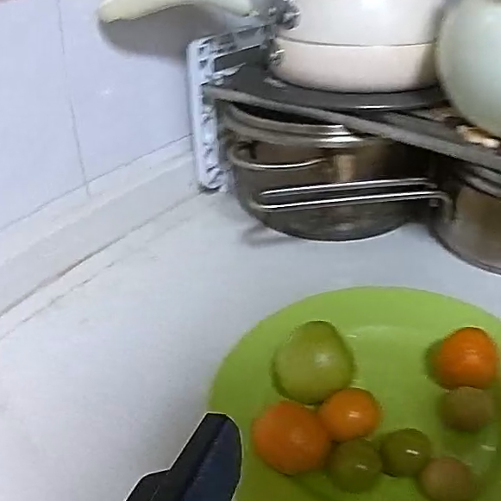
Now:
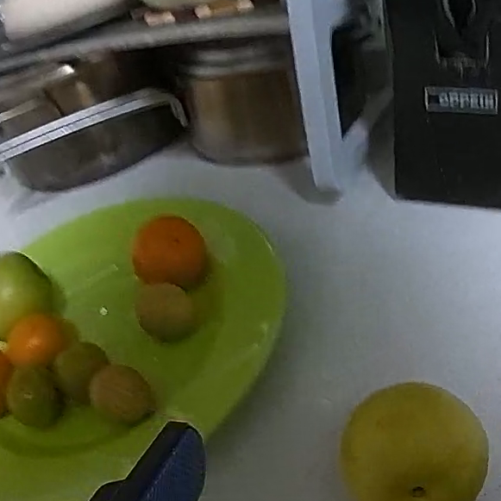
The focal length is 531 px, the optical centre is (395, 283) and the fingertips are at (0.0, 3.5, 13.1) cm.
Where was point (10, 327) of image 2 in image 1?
[329, 394]
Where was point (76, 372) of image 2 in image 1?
[408, 454]
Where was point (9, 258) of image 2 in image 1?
[321, 326]
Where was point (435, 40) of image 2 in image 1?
out of view
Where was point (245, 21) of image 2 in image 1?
out of view
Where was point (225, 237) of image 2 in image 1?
out of view
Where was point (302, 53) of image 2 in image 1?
out of view
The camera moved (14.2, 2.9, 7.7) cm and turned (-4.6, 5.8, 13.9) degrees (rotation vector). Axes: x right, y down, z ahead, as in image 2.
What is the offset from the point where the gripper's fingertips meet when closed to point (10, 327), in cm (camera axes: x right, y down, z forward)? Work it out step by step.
Same point in image 1: (329, 394)
Lens distortion: too large to triangulate
Estimated depth ≈ 22.7 cm
Right of the camera ≈ -20.4 cm
Down from the camera ≈ 2.3 cm
From the fingertips = (right, down, depth) - fingertips = (-20.4, 2.3, 22.7) - (0.0, 3.5, 13.1) = (-20.4, -1.2, 9.6) cm
If I closed now, would that point be between the fingertips? no
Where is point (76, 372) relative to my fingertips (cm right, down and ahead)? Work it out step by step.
Same point in image 1: (408, 454)
Lens distortion: too large to triangulate
Estimated depth ≈ 20.5 cm
Right of the camera ≈ -14.3 cm
Down from the camera ≈ 4.0 cm
From the fingertips = (right, down, depth) - fingertips = (-14.3, 4.0, 20.5) - (0.0, 3.5, 13.1) = (-14.3, 0.5, 7.4) cm
If I closed now, would that point be between the fingertips? no
